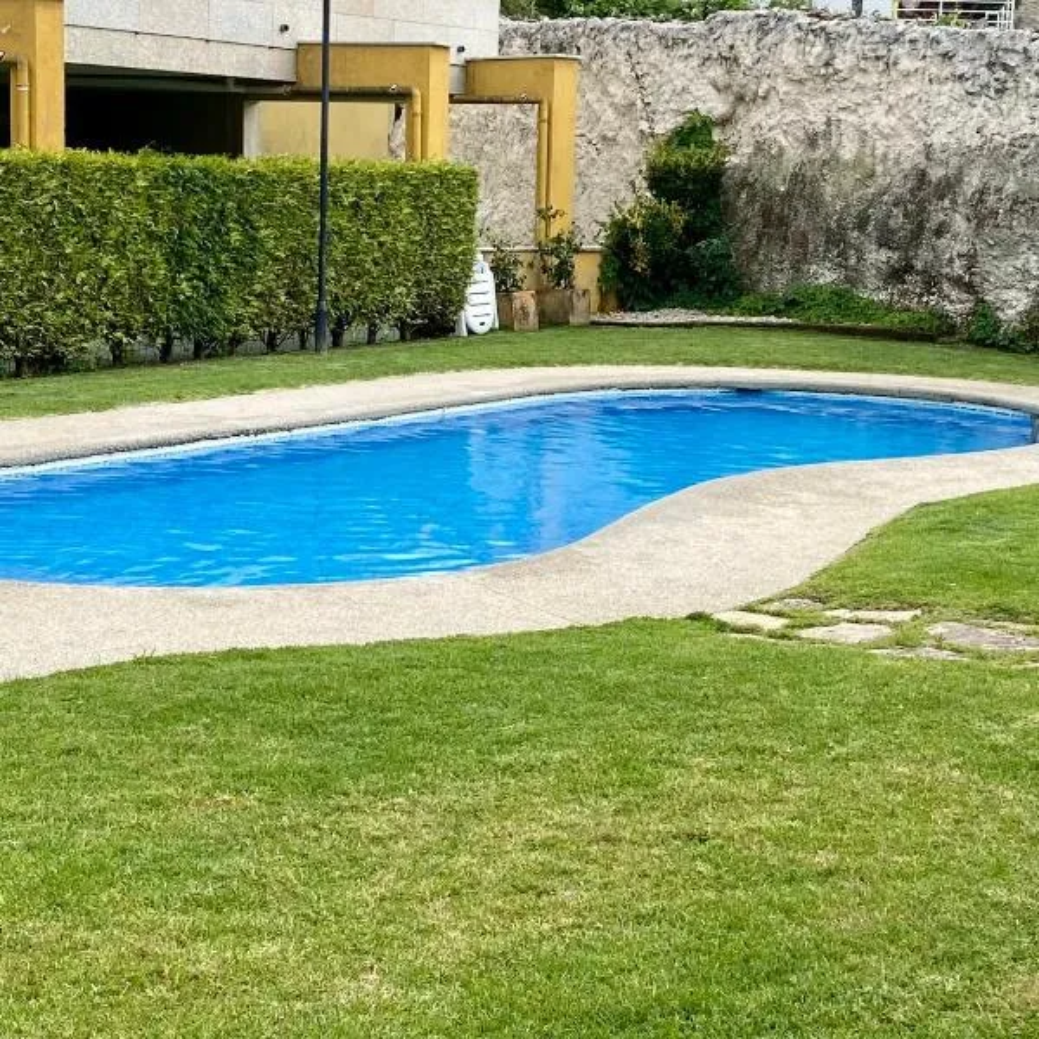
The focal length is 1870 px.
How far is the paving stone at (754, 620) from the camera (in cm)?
821.1
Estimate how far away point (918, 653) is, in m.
7.45
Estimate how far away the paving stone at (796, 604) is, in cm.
856.2
